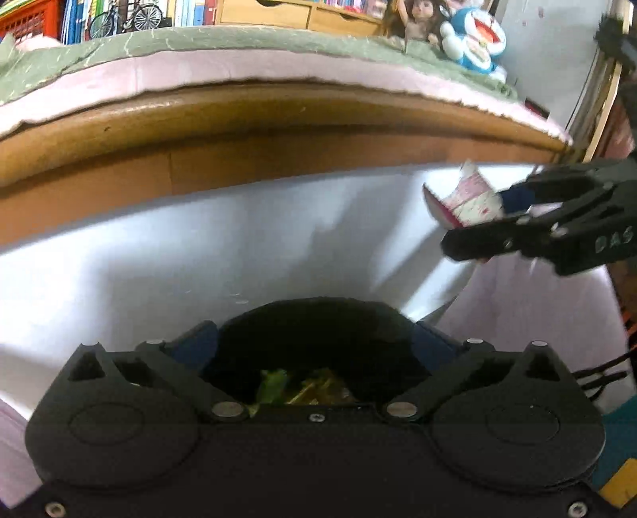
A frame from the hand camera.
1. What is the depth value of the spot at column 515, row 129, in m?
About 0.292 meters.
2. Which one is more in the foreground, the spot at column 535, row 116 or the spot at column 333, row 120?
The spot at column 333, row 120.
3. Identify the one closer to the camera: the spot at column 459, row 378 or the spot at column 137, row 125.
The spot at column 459, row 378.
